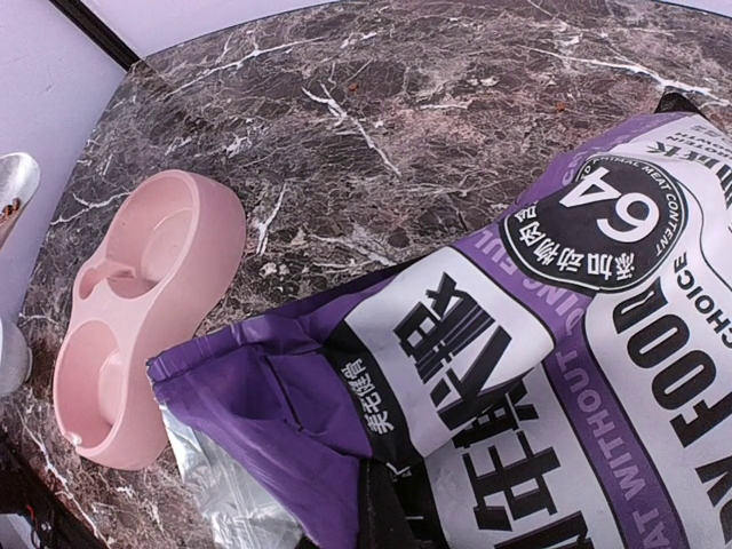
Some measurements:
I'm trying to tell which is farther from the camera, the spot at pixel (245, 56) or the spot at pixel (268, 168). Answer: the spot at pixel (245, 56)
Between the spot at pixel (153, 496) and the spot at pixel (84, 112), which is at greater depth? Answer: the spot at pixel (84, 112)
Estimate depth: the spot at pixel (684, 197). Answer: approx. 89 millimetres
